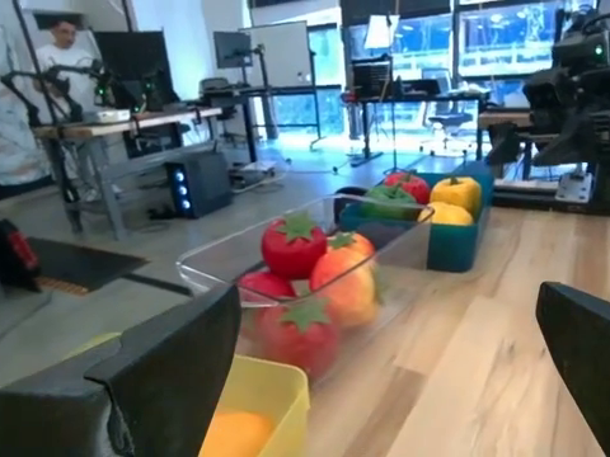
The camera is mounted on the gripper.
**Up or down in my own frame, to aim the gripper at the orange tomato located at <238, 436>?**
Down.

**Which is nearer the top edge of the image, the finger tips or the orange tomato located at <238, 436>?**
The finger tips.

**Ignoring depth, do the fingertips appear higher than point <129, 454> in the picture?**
Yes.

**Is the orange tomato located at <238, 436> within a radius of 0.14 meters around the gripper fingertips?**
No.

